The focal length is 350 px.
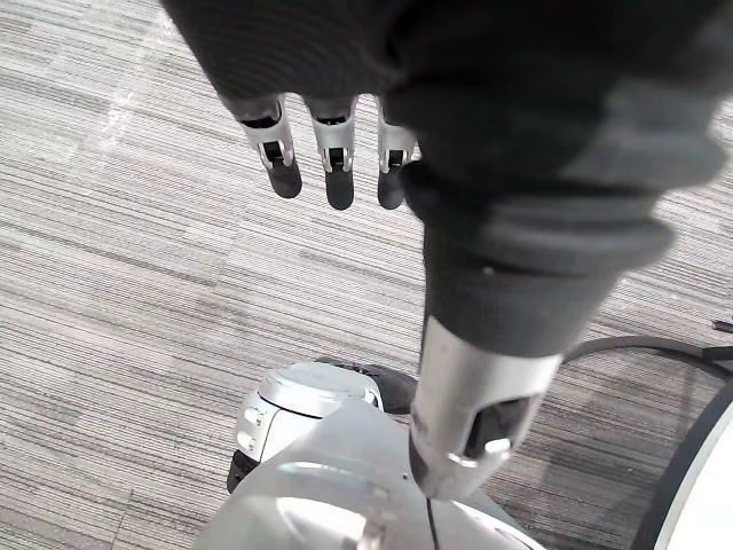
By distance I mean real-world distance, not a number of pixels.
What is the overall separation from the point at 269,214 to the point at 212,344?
0.228m

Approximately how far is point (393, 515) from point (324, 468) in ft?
0.091

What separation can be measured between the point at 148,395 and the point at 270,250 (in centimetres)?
28.5

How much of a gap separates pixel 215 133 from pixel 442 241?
2.199 feet

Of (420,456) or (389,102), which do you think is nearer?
(389,102)

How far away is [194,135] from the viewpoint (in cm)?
59.6

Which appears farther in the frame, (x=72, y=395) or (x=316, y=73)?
(x=72, y=395)

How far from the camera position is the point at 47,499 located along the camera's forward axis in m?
0.489

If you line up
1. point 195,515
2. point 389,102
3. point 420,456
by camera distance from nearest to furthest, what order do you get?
point 389,102 → point 420,456 → point 195,515

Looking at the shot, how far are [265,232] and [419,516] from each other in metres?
0.534

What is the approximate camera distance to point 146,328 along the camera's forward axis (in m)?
0.540

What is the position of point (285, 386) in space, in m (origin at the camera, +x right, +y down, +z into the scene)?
(-0.073, 0.081, 0.279)

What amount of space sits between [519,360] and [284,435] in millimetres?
217

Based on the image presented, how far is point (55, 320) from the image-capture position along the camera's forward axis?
535 mm

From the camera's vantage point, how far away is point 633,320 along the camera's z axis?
0.551 metres

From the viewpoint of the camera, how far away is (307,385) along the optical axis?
0.968 feet

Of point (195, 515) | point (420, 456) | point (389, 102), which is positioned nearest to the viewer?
point (389, 102)

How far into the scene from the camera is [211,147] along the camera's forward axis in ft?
1.948

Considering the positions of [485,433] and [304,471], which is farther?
[304,471]

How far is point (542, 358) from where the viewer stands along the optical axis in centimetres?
6.1

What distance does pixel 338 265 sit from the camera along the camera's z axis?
574mm

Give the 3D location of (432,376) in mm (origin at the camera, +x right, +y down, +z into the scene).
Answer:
(12, 19, 72)

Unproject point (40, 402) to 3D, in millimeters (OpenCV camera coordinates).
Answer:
(-500, 174, 512)
